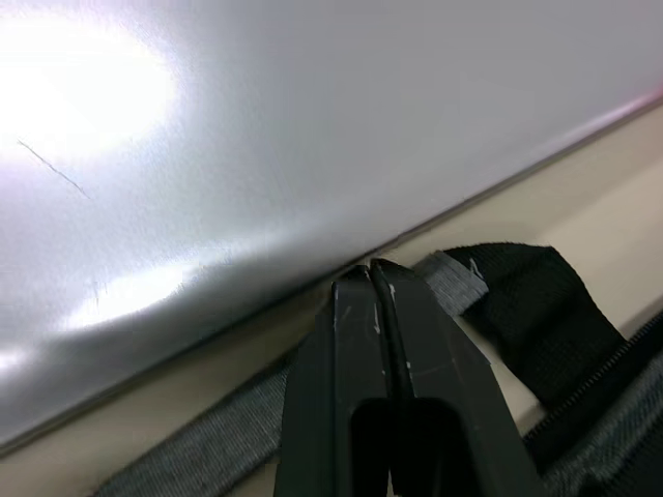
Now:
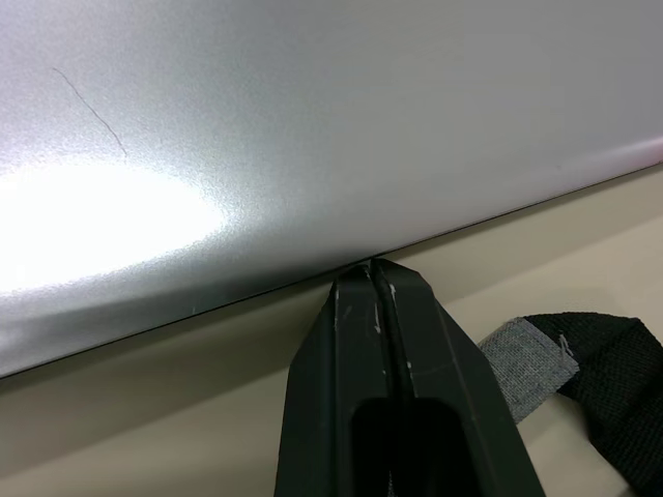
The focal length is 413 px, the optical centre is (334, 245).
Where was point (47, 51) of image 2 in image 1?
out of view
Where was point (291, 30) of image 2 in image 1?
out of view
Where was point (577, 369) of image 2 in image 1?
[486, 289]
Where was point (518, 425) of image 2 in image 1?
hidden
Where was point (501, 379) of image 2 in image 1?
hidden
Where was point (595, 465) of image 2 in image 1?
[506, 383]
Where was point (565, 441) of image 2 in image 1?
hidden
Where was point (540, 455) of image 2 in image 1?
hidden
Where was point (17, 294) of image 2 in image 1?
out of view
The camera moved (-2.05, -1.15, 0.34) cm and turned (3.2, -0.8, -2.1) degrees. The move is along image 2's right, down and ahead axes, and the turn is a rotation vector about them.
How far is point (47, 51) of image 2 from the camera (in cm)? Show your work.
Same point in image 1: out of view, so can't triangulate
Depth ≈ 7.5 cm
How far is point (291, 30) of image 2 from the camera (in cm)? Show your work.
Same point in image 1: out of view, so can't triangulate
Depth ≈ 8.8 cm
